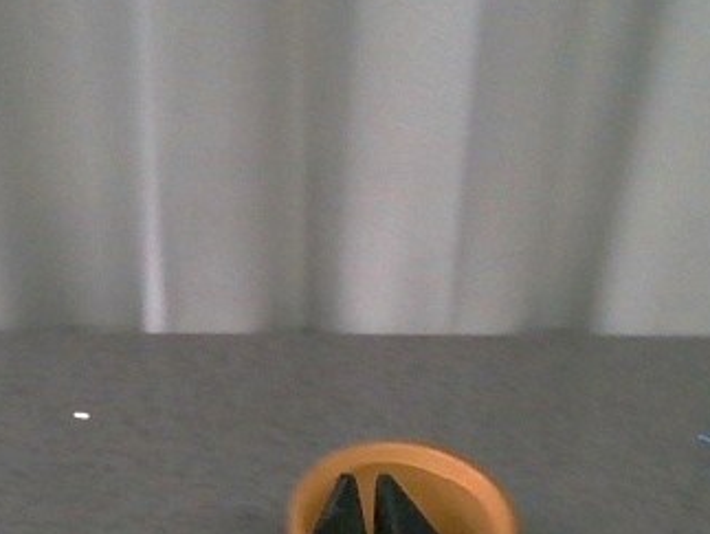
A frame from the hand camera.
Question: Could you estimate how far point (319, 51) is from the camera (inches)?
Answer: About 22.6 in.

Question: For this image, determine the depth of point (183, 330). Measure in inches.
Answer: About 25.4 in.

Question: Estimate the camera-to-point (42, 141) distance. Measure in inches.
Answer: About 23.5 in.

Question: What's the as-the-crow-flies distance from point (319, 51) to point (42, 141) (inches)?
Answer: About 8.0 in.

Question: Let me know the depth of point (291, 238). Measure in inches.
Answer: About 25.1 in.

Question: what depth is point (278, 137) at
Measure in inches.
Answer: About 23.2 in.

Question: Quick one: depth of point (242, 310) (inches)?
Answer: About 25.5 in.

